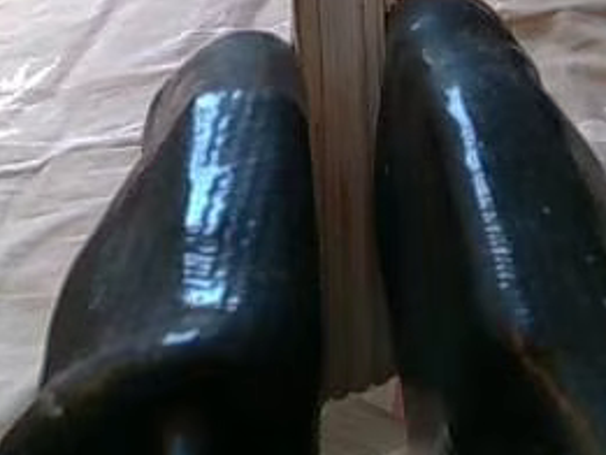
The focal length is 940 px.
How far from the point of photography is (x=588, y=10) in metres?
0.621

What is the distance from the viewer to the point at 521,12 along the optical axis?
0.637m

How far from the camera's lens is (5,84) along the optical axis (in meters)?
0.741

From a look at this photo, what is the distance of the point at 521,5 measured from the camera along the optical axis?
2.108 feet

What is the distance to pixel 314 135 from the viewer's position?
7.9 centimetres

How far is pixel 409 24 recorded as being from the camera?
0.249 ft

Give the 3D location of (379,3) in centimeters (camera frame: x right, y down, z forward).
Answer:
(0.7, -2.0, 7.9)

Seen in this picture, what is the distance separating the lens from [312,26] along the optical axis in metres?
0.079

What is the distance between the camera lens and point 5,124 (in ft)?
2.320

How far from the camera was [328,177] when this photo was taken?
3.12 inches
